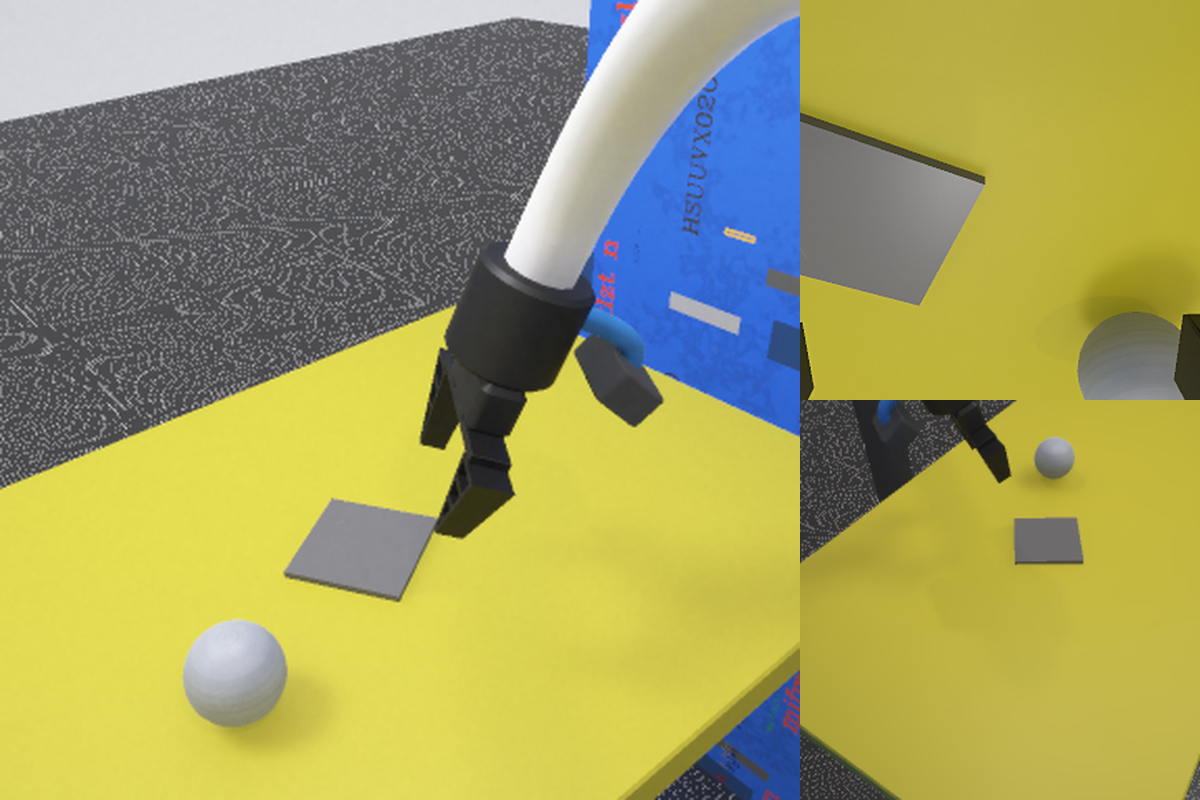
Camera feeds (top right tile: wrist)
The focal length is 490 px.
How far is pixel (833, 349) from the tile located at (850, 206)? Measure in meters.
about 0.120m
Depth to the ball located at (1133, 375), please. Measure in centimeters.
about 21.4cm
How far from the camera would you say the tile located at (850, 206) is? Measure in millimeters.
about 203mm
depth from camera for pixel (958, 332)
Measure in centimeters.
about 27.0cm
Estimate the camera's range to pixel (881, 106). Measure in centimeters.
about 17.8cm
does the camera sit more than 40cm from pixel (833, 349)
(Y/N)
N
